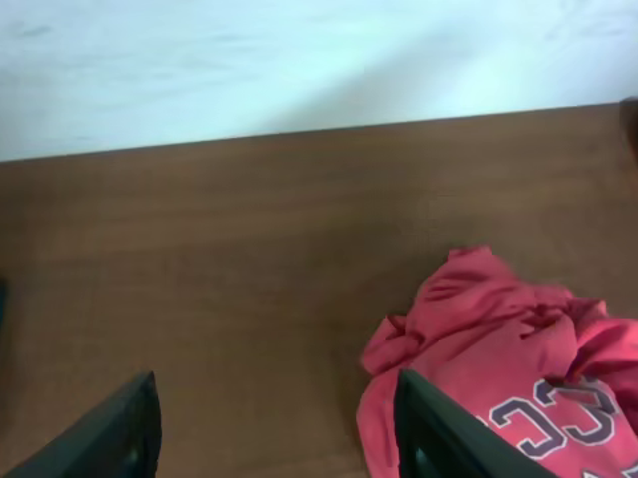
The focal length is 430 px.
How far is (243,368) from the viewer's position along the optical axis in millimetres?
412

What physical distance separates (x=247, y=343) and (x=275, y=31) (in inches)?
12.42

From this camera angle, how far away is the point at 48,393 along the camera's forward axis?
385 millimetres

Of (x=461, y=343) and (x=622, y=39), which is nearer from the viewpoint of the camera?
(x=461, y=343)

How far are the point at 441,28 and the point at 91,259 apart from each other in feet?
1.489

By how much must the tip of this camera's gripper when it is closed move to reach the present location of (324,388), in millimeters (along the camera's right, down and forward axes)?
(14, 108, 315)

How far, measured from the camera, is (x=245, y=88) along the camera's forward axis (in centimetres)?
48.9

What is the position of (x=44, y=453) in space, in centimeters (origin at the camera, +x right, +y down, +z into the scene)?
(-3.9, 3.1, 5.7)

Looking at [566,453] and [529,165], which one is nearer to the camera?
[566,453]

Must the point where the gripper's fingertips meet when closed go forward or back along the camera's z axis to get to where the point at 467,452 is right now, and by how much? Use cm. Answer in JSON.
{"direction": "back", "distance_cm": 3.2}

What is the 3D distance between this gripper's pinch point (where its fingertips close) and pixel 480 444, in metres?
0.045

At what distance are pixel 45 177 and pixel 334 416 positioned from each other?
1.438 ft

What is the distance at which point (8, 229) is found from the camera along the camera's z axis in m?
0.465

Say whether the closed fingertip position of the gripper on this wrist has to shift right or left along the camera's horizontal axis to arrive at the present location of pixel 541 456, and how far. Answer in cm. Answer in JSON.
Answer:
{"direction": "right", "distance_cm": 15.6}

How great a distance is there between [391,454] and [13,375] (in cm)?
35.8

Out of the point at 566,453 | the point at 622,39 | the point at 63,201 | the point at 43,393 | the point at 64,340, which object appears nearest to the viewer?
the point at 566,453

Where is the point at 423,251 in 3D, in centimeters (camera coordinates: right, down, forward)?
(11.4, 1.4, 49.1)

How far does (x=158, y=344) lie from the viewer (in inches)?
16.40

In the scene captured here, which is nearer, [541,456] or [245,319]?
[541,456]

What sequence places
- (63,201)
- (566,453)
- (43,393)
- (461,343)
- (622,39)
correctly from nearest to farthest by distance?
(566,453) → (461,343) → (43,393) → (63,201) → (622,39)

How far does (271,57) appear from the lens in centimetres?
46.0

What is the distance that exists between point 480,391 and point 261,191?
1.052ft

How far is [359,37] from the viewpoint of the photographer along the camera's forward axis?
459mm

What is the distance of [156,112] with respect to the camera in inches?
19.43

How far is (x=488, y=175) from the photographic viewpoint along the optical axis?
54.9 cm

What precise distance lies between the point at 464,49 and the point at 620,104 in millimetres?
281

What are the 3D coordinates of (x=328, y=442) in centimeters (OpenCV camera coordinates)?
(0.8, 18.3, 38.7)
